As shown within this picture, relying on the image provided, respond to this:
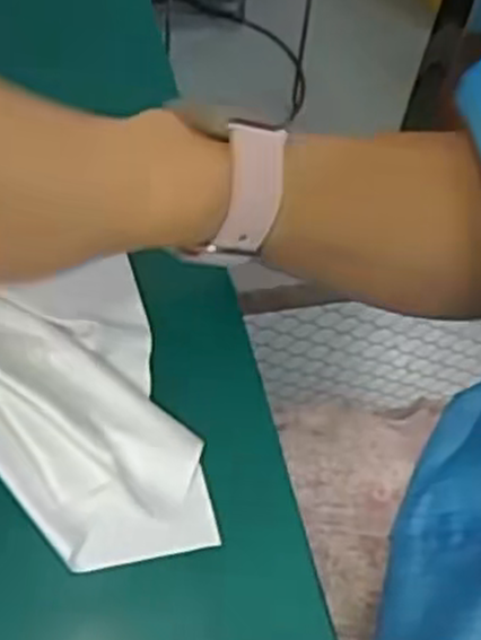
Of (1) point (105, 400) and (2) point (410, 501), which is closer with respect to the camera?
(1) point (105, 400)

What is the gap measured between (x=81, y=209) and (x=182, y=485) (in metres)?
0.105

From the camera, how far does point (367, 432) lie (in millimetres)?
518

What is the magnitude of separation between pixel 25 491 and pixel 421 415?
290 mm

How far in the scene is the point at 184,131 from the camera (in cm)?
30.8

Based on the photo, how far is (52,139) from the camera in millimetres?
283

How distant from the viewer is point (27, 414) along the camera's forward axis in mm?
325

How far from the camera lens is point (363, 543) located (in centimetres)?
46.3

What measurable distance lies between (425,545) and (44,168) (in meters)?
0.272

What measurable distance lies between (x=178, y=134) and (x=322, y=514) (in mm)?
239

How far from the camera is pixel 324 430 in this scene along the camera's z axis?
1.697ft

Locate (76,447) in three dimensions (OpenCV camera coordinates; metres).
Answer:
(-0.059, 0.045, 0.321)

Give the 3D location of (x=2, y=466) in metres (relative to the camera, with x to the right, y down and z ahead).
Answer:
(-0.085, 0.052, 0.319)

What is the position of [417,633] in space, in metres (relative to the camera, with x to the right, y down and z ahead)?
(0.081, 0.144, 0.418)

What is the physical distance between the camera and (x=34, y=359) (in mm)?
340

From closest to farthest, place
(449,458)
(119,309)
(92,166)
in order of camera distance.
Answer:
(92,166), (119,309), (449,458)

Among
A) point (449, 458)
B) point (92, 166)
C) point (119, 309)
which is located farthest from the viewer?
point (449, 458)

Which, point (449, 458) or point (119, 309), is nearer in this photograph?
point (119, 309)

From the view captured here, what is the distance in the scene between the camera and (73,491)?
0.315m

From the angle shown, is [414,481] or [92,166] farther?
[414,481]

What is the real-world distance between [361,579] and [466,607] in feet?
0.219

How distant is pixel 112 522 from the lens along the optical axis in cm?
31.5

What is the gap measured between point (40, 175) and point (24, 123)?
0.018 metres
